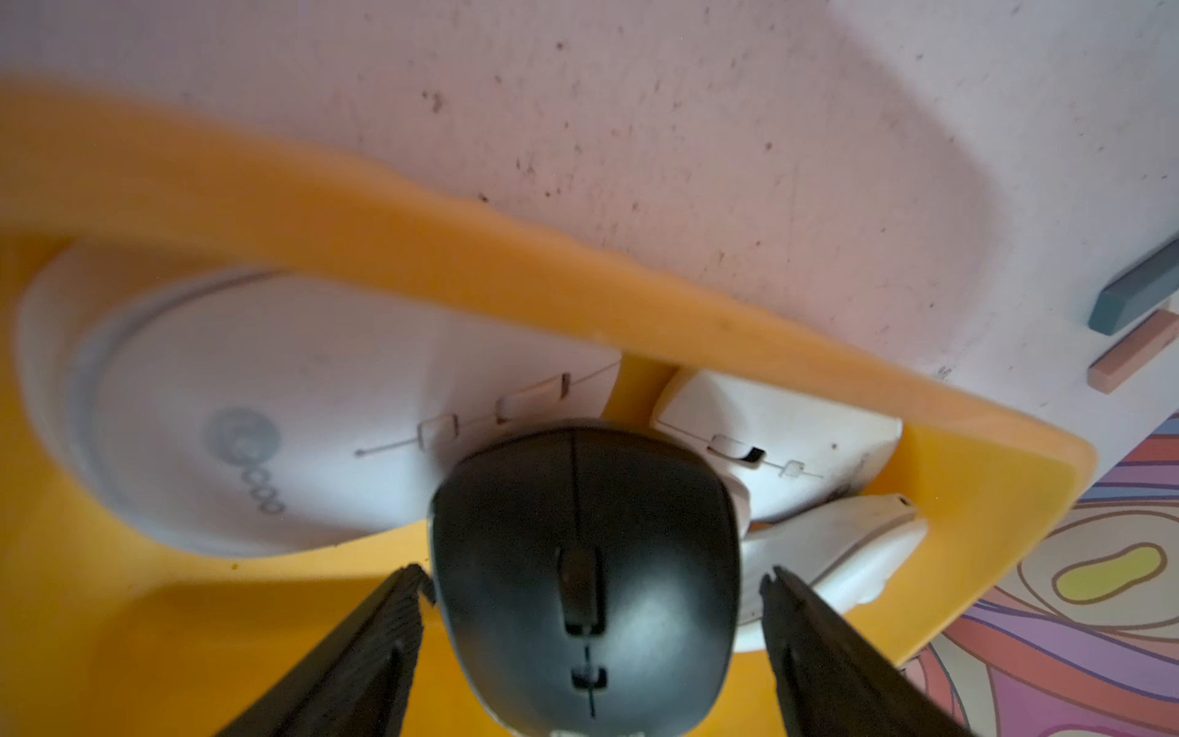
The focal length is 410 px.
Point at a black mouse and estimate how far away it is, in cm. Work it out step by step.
Location: (628, 589)
Opposite edges: (435, 580), (739, 580)
Size in pixels = 739 - 435 = 304 px
Physical size: about 5.9 cm
Distance = focal length * physical size / size in pixels = 410 * 5.9 / 304 = 8.0 cm
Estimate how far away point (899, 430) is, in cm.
13.4
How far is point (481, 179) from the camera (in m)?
0.085
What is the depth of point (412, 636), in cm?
9.2
